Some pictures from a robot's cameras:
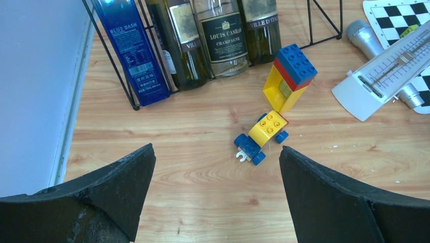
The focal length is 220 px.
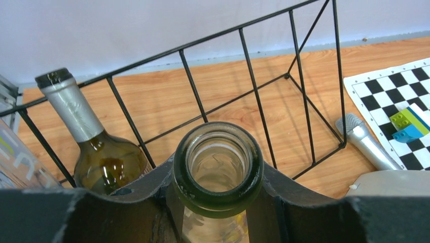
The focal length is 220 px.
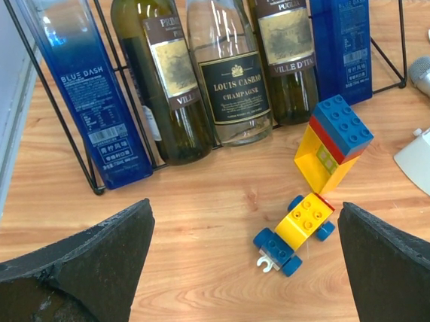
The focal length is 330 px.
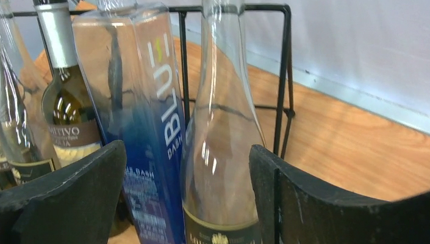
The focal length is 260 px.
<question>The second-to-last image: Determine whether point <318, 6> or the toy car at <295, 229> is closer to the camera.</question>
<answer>The toy car at <295, 229>.</answer>
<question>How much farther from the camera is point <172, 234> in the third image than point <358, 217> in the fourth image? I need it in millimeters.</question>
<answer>372 mm.</answer>
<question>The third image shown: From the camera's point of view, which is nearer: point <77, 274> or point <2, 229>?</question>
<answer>Point <77, 274>.</answer>
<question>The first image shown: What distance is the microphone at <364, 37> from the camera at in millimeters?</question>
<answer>493 mm.</answer>
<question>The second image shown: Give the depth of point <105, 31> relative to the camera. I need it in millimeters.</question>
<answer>404 mm.</answer>
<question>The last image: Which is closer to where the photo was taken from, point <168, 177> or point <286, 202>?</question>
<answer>Point <286, 202>.</answer>
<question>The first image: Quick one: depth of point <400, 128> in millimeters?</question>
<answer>449 mm.</answer>
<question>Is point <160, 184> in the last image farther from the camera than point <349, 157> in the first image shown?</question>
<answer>No.</answer>
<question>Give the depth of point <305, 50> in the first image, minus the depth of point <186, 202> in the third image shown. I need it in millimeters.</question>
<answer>80 mm.</answer>
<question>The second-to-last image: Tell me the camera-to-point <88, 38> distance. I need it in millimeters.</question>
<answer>352 mm.</answer>
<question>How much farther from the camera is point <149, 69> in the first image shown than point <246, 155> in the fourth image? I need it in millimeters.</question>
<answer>172 mm.</answer>
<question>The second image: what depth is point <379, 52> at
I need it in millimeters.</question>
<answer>579 mm.</answer>
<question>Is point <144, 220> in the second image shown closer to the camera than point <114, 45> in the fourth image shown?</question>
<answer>Yes.</answer>
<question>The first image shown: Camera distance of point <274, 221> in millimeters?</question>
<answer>378 mm.</answer>
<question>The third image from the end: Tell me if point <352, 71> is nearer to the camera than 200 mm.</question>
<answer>No.</answer>
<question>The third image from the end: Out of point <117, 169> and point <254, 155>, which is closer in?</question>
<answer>Point <254, 155>.</answer>
